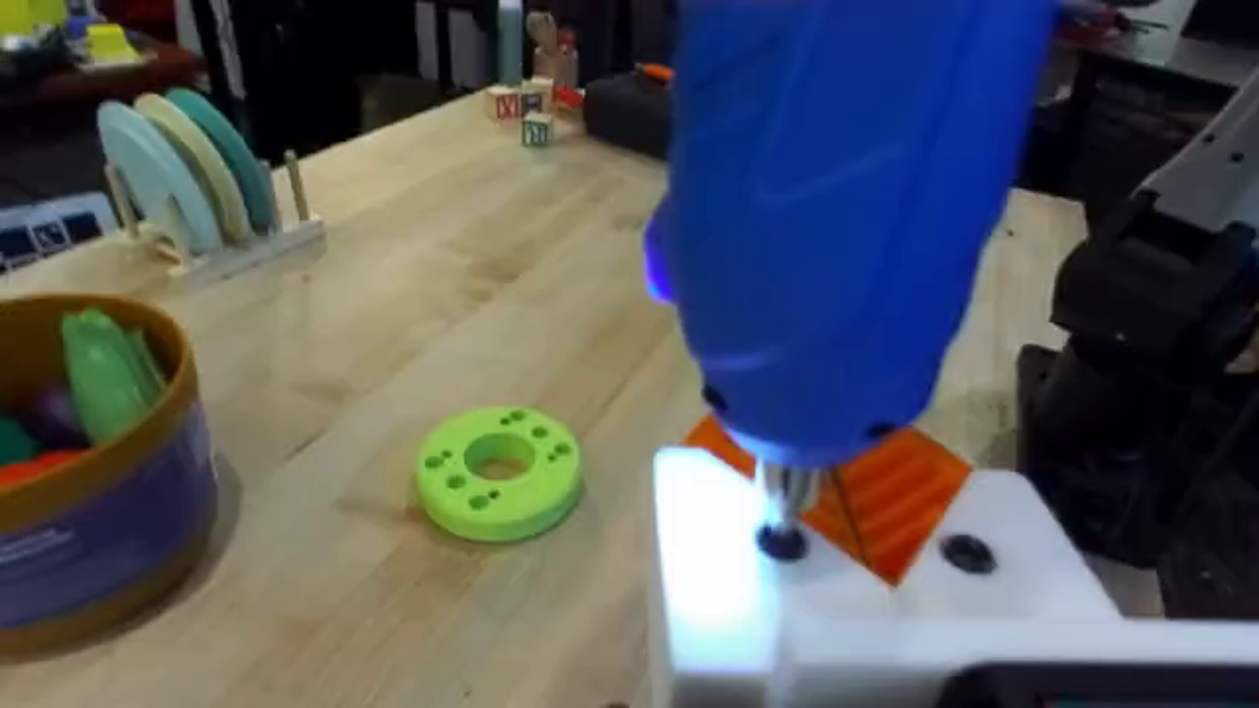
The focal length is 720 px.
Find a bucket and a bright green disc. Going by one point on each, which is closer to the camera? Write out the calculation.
Bucket: at (119, 504), depth ≈ 27.4 cm
Bright green disc: at (500, 469), depth ≈ 40.0 cm
Compare the depths: 27.4 < 40.0
Closer: bucket
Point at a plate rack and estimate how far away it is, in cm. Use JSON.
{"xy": [248, 254], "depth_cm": 55.5}
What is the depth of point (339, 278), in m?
0.56
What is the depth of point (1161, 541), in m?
0.38
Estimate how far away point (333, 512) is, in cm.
37.0
